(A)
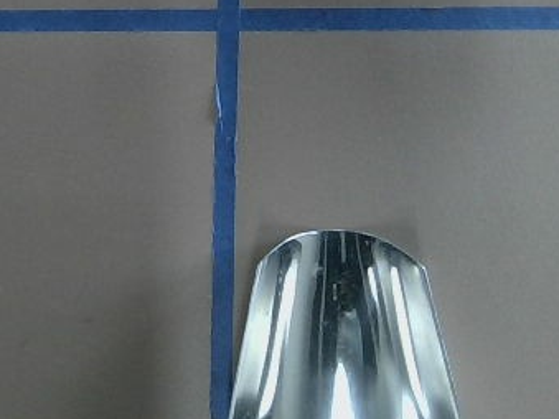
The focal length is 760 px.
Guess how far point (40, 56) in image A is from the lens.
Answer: The camera is 339 mm from point (40, 56) in image A.
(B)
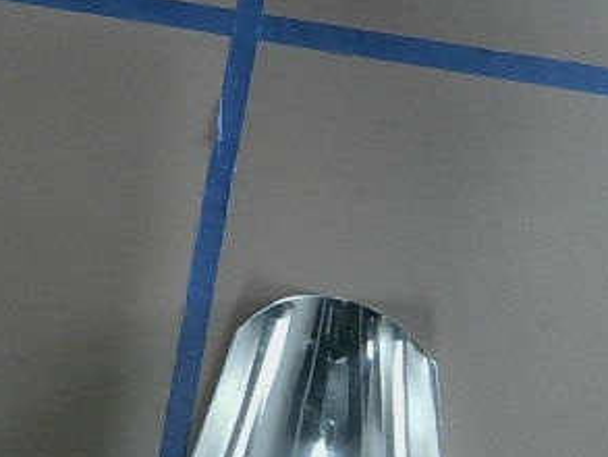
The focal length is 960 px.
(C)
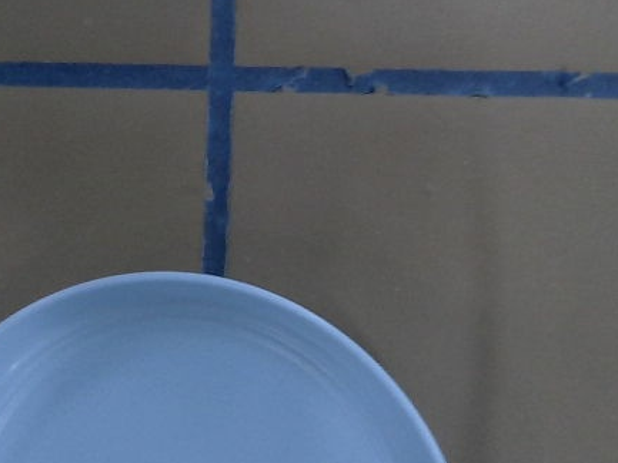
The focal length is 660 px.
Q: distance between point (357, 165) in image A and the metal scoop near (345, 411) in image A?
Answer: Looks like 105 mm.
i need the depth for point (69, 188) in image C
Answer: Somewhere near 251 mm.
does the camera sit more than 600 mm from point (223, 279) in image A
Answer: no
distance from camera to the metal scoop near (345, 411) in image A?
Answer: 325 mm, roughly.
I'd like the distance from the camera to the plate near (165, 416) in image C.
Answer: That's 249 mm.
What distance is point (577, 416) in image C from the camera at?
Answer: 247 mm from the camera.
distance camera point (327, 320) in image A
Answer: I'd say 331 mm.
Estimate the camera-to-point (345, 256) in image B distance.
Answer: 359 mm.
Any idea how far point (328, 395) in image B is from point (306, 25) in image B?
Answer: Close to 134 mm.
